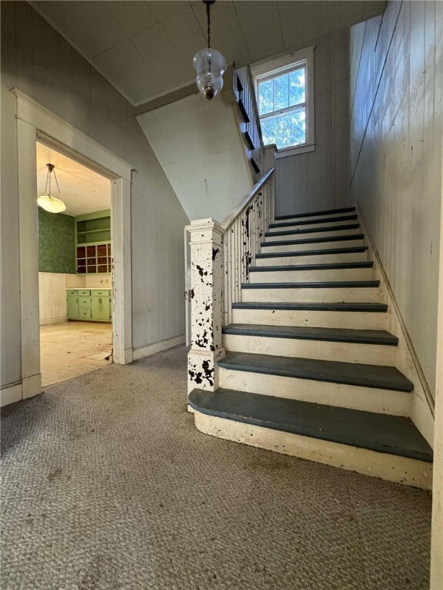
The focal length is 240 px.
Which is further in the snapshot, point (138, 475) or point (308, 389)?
point (308, 389)

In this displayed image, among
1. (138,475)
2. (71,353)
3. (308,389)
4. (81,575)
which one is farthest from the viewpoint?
(71,353)

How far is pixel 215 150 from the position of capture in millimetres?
2824

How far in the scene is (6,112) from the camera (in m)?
1.65

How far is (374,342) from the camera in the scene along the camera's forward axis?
1.33m

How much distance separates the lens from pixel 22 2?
5.76ft

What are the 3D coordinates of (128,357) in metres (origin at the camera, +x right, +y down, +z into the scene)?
(-1.02, 0.68, 2.59)

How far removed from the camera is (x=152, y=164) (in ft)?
9.91

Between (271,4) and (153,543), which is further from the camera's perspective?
(271,4)

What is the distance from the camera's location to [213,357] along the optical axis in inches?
56.9

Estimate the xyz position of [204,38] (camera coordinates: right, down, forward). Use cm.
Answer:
(-14, -220, 203)

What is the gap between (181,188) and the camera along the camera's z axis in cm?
336

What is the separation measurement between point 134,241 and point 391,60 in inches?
99.8

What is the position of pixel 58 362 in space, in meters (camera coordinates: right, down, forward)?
(-1.80, 0.75, 2.62)

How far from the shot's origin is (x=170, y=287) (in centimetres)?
336

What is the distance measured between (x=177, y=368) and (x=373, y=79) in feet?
9.84

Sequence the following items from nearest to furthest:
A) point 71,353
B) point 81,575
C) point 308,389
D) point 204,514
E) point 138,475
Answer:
point 81,575 → point 204,514 → point 138,475 → point 308,389 → point 71,353

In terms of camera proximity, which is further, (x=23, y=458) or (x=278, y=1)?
(x=278, y=1)

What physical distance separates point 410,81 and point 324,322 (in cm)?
133

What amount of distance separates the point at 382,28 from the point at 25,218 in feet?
9.38

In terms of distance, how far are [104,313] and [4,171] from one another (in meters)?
4.35

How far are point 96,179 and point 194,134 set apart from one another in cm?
238

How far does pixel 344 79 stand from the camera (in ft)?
12.5
